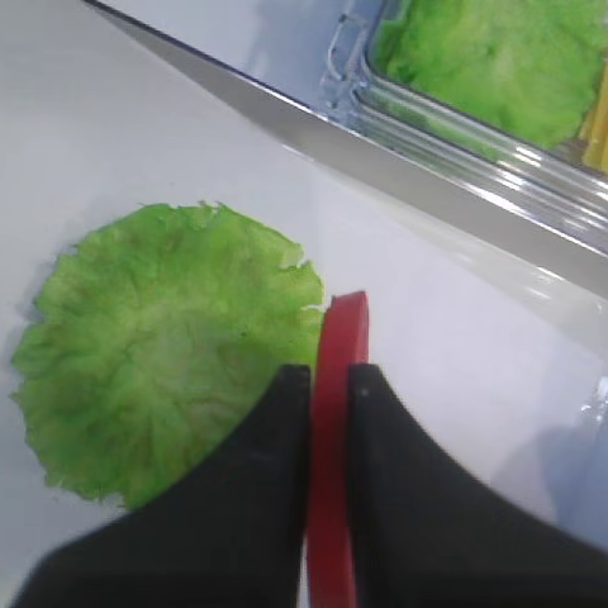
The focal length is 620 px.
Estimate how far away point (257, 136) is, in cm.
27.0
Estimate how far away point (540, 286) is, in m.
0.283
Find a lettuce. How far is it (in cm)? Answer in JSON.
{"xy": [174, 310], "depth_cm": 23.6}
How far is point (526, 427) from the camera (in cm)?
27.1
